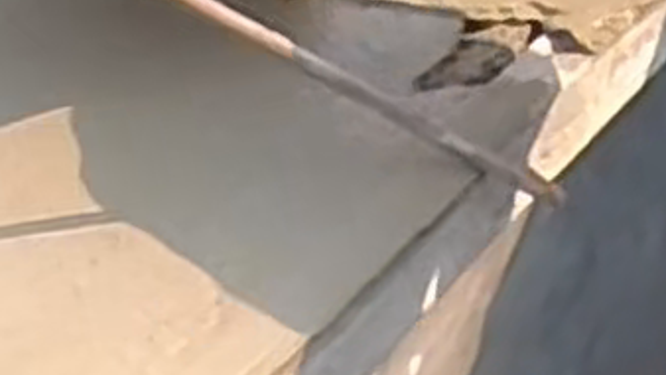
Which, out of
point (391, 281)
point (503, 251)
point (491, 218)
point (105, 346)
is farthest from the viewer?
point (503, 251)

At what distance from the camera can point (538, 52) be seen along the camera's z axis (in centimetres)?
39.8

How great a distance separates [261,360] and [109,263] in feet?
0.16

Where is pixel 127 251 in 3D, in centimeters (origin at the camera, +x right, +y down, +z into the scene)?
(-5.0, 1.6, 33.3)

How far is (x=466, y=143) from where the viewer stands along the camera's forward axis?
35.0 centimetres

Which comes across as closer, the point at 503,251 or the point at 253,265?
the point at 253,265

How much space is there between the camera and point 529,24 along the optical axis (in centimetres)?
40.6

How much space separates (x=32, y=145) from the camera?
0.36 metres

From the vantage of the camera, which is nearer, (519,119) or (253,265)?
(253,265)

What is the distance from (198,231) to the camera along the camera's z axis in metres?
0.34

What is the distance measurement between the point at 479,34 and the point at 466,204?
0.07 metres

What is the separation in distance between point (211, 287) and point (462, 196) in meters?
0.07

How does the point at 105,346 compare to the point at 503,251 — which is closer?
the point at 105,346

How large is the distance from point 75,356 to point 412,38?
147 mm

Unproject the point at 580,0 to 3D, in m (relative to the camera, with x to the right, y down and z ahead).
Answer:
(0.072, -0.055, 0.411)

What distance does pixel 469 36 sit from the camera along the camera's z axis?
0.40m

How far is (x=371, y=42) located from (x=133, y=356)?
13.2 centimetres

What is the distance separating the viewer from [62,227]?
1.116ft

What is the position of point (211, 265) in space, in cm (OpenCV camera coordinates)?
(-2.9, 1.9, 33.0)

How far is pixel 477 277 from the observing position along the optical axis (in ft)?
1.44

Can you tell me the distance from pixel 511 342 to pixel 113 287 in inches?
7.91

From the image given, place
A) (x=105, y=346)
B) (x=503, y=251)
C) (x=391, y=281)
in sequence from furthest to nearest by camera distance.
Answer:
(x=503, y=251) > (x=391, y=281) > (x=105, y=346)

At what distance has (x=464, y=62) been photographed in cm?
39.6
